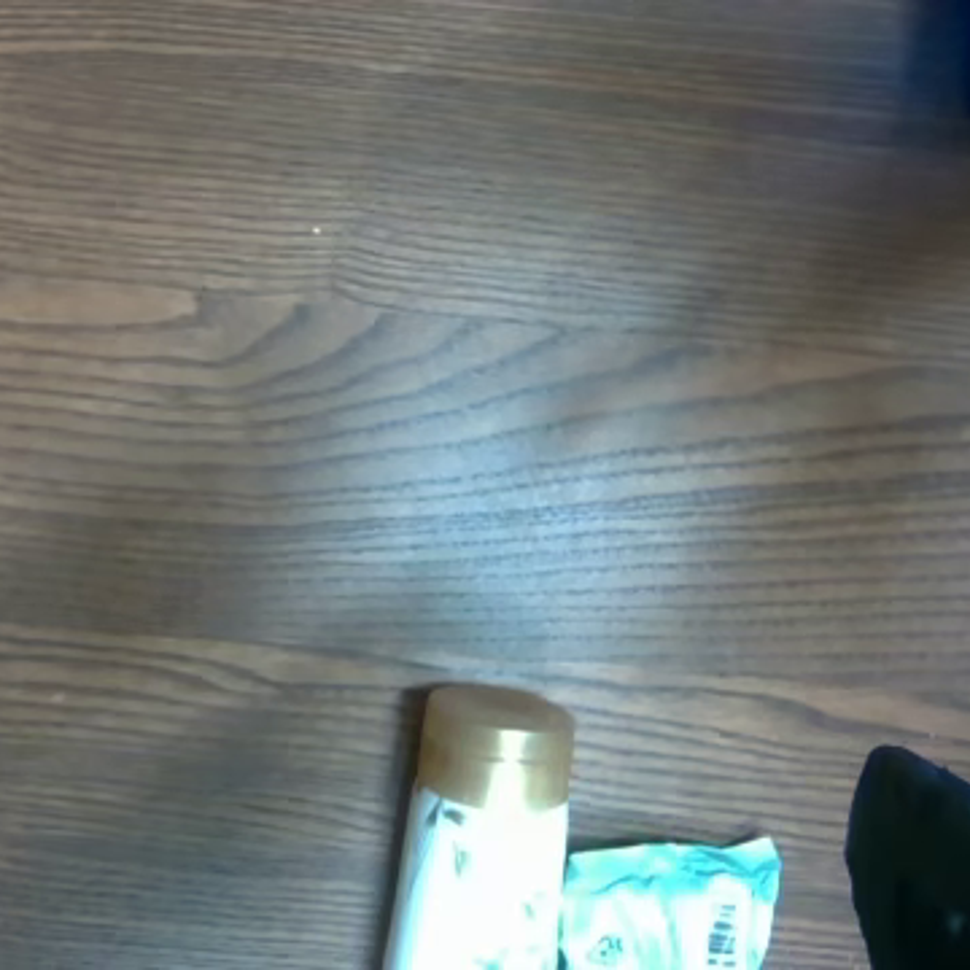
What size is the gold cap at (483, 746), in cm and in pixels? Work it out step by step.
Actual size ≈ 4.5 cm
Endpoints: (423, 740), (571, 756)
Apparent size = sqrt((571 - 423)^2 + (756 - 740)^2) = 149 px
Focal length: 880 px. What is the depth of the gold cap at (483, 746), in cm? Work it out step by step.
Distance from the camera = focal length * actual size / apparent size = 880 * 4.5 / 149 = 26.6 cm
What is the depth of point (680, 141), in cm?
32.1
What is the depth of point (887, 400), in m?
0.32
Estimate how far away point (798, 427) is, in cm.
31.6
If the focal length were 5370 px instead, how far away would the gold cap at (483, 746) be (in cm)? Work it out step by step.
Distance from the camera = focal length * actual size / apparent size = 5370 * 4.5 / 149 = 162.2 cm
